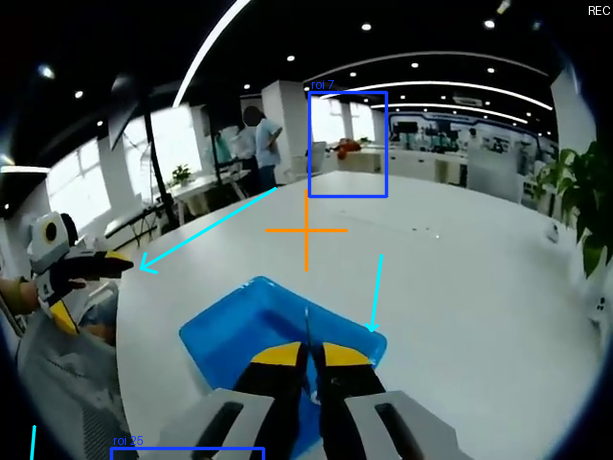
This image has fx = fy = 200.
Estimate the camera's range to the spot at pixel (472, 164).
about 38 inches

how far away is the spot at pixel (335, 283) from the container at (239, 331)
about 6 inches

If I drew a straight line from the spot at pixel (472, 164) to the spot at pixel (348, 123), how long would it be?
about 197 inches

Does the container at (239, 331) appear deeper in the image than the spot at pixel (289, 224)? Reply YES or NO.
NO

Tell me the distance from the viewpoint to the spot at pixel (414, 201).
about 22 inches

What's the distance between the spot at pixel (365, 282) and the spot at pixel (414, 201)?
about 16 inches

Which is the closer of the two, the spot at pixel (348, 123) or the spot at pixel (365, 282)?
the spot at pixel (365, 282)

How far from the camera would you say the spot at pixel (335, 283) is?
about 11 inches

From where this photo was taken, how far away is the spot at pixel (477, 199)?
about 22 inches

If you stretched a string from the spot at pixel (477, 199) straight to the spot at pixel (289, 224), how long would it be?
about 27 inches

